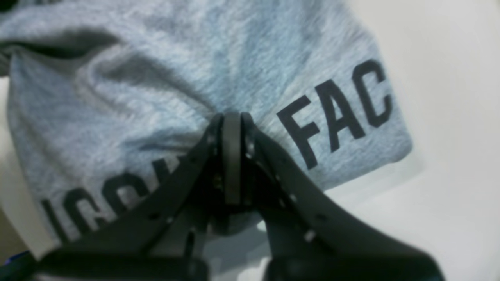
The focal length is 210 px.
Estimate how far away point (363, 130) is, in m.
0.117
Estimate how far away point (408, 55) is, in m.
0.129
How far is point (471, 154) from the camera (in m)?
0.127
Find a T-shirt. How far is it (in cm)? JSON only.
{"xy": [264, 73], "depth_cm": 11.5}
